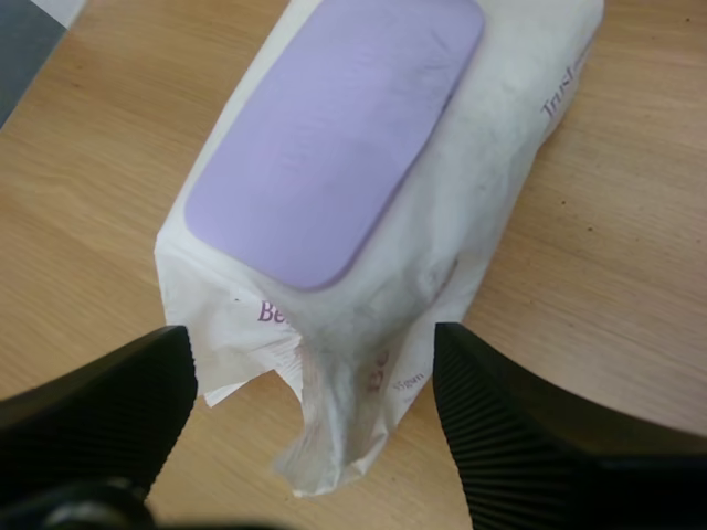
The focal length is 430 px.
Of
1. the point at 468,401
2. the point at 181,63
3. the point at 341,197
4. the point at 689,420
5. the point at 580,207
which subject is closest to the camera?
the point at 468,401

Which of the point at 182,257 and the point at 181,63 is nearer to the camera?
the point at 182,257

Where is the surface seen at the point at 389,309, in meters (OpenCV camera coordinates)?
(0.008, 0.013, 0.118)

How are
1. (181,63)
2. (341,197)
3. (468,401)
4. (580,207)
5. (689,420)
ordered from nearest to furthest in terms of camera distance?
(468,401), (341,197), (689,420), (580,207), (181,63)

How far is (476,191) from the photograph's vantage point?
0.131 metres

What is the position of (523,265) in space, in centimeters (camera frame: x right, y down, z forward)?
(7.0, 0.1, 18.5)

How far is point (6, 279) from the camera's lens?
26.3cm

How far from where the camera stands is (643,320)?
168 millimetres

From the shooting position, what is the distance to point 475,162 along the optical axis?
5.12 inches

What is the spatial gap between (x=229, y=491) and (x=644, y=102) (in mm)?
255

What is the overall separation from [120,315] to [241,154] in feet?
0.479

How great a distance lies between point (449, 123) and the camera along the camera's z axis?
128mm

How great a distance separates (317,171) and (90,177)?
0.212m

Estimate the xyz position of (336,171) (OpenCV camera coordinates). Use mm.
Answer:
(-7, -27, 127)

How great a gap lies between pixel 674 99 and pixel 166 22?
0.993 feet

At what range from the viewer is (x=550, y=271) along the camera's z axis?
0.596 ft

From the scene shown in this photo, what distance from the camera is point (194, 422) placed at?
0.205m

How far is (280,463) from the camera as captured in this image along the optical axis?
18.9cm

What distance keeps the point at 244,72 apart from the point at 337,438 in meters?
0.224

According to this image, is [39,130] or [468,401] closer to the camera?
[468,401]

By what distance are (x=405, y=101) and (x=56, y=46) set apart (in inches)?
12.62

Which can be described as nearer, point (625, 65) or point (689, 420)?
point (689, 420)

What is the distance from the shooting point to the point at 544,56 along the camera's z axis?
0.136m
